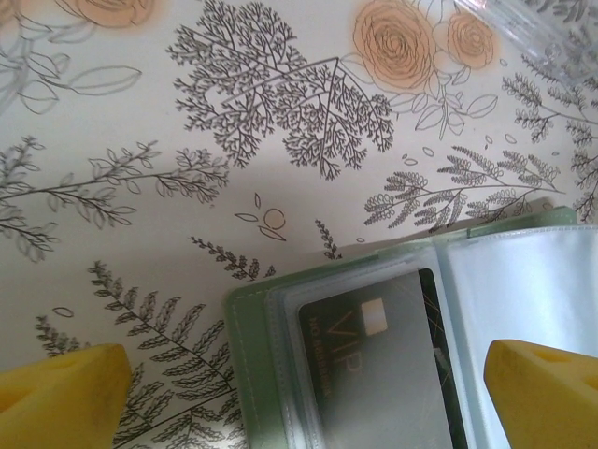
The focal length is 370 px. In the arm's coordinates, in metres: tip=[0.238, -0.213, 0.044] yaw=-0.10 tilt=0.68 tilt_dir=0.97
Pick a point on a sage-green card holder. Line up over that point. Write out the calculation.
Sage-green card holder: pixel (353, 355)
Going straight down, the gripper lands at: (285, 344)
Offset right in the picture ≈ 0.023 m
Offset up in the picture ≈ -0.005 m
Picture right, in the arm's axes = (cos(yaw), sin(yaw)) = (cos(-0.10), sin(-0.10)) = (0.995, -0.100)
Picture up, in the arm's axes = (-sin(yaw), cos(yaw)) = (0.100, 0.995)
Move = offset right · picture right + offset up · picture up = 0.023 · (0.995, -0.100) + (-0.005) · (0.100, 0.995) = (0.022, -0.007) m
Target = tip + move = (0.238, -0.213) + (0.022, -0.007) = (0.260, -0.220) m
Distance to move = √(0.022² + (-0.007)²) = 0.023 m
Lined up already (within 0.02 m)? 0.023 ≥ 0.02, so no
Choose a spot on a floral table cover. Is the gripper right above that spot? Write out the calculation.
Floral table cover: pixel (198, 149)
Going straight down, the gripper lands at: (285, 344)
Offset right in the picture ≈ -0.027 m
Offset up in the picture ≈ 0.063 m
Picture right, in the arm's axes = (cos(yaw), sin(yaw)) = (cos(-0.10), sin(-0.10)) = (0.995, -0.100)
Picture up, in the arm's axes = (-sin(yaw), cos(yaw)) = (0.100, 0.995)
Move = offset right · picture right + offset up · picture up = -0.027 · (0.995, -0.100) + 0.063 · (0.100, 0.995) = (-0.021, 0.065) m
Target = tip + move = (0.238, -0.213) + (-0.021, 0.065) = (0.217, -0.148) m
Distance to move = √((-0.021)² + 0.065²) = 0.068 m
Lined up (within 0.02 m)? 0.068 ≥ 0.02, so no
